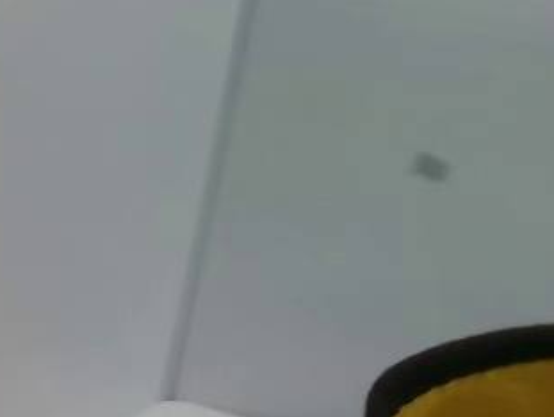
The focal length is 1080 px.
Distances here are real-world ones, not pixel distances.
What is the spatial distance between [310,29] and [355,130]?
9.2 cm

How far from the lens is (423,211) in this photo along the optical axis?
89.9 cm

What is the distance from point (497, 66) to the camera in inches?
33.91

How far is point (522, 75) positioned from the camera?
33.81 inches

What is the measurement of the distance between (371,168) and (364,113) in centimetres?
4.7

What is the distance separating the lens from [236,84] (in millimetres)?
905

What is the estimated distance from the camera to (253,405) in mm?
960

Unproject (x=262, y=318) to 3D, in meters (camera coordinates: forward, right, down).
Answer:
(0.946, -0.012, 0.095)

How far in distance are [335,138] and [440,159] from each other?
89 mm

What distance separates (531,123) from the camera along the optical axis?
86.5 cm

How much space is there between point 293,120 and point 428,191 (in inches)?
5.04

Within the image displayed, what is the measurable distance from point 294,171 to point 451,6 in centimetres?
19.1

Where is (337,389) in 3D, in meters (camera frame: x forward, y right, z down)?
(0.943, 0.052, 0.155)

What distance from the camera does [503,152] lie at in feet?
2.869

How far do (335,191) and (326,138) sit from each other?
0.151 ft

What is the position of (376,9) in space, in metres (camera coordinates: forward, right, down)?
(0.874, 0.081, -0.162)

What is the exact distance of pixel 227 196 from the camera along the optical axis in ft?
3.053

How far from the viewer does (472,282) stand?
35.44 inches
